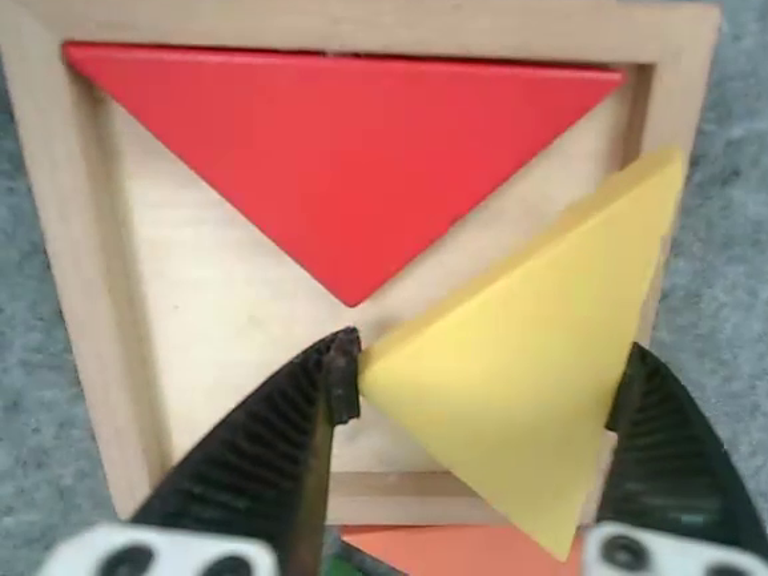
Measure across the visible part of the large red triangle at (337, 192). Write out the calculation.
Real span ≈ 4.6 cm
Endpoints: (333, 295), (343, 55)
Span in pixels = √((343 − 333)² + (295 − 55)²) = 240 px
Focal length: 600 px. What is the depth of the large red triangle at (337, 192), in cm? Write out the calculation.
Depth = focal length × real span / span in pixels = 600 × 4.6 / 240 = 11.5 cm
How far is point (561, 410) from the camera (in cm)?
11.2
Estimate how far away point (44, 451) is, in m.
0.149
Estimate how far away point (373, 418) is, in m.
0.147
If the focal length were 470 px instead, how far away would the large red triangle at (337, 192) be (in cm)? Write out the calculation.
Depth = focal length × real span / span in pixels = 470 × 4.6 / 240 = 9.0 cm
